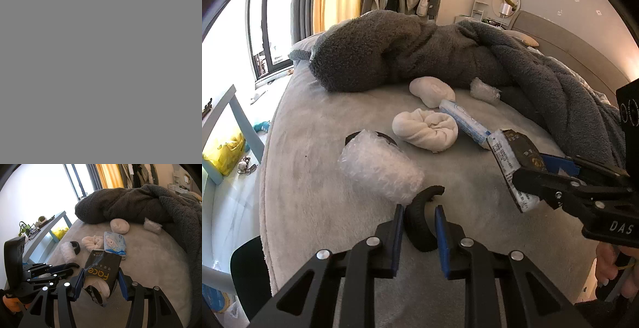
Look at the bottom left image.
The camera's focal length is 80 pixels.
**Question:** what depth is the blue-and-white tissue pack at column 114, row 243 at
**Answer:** 18.3cm

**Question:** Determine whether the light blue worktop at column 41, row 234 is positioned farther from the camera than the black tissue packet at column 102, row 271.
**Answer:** yes

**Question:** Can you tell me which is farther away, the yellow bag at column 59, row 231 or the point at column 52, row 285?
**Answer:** the yellow bag at column 59, row 231

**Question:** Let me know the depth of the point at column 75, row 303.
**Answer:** 12.1cm

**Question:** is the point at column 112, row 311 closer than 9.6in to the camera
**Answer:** yes

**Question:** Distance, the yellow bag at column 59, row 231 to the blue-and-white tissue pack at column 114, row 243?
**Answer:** 122.8cm

